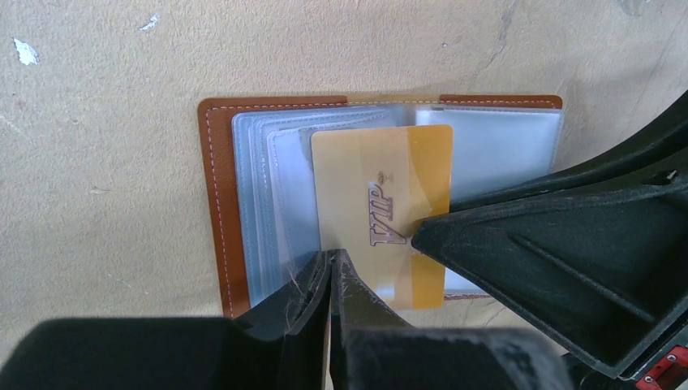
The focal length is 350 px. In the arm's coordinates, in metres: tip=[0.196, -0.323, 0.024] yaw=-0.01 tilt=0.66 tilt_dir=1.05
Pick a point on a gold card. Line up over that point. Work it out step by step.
Gold card: at (380, 166)
Where the gripper would land: (320, 244)
Gap right in the picture ≈ 0.019 m
Gap up in the picture ≈ 0.039 m
Picture right, in the arm's axes = (cos(yaw), sin(yaw)) = (cos(-0.01), sin(-0.01)) = (1.000, -0.010)
Picture up, in the arm's axes = (-sin(yaw), cos(yaw)) = (0.010, 1.000)
Move = gap right · picture right + gap up · picture up = 0.019 · (1.000, -0.010) + 0.039 · (0.010, 1.000) = (0.019, 0.039) m
Target = tip + move = (0.196, -0.323) + (0.019, 0.039) = (0.215, -0.284) m
Distance to move = √(0.019² + 0.039²) = 0.043 m
Lined up to begin with (within 0.02 m)? 0.043 ≥ 0.02, so no
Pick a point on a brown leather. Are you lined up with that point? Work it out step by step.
Brown leather: at (218, 109)
Where the gripper would land: (320, 244)
Gap right in the picture ≈ -0.040 m
Gap up in the picture ≈ 0.061 m
Picture right, in the arm's axes = (cos(yaw), sin(yaw)) = (cos(-0.01), sin(-0.01)) = (1.000, -0.010)
Picture up, in the arm's axes = (-sin(yaw), cos(yaw)) = (0.010, 1.000)
Move = gap right · picture right + gap up · picture up = -0.040 · (1.000, -0.010) + 0.061 · (0.010, 1.000) = (-0.039, 0.061) m
Target = tip + move = (0.196, -0.323) + (-0.039, 0.061) = (0.157, -0.262) m
Distance to move = √((-0.039)² + 0.061²) = 0.072 m
Lined up (within 0.02 m)? 0.072 ≥ 0.02, so no
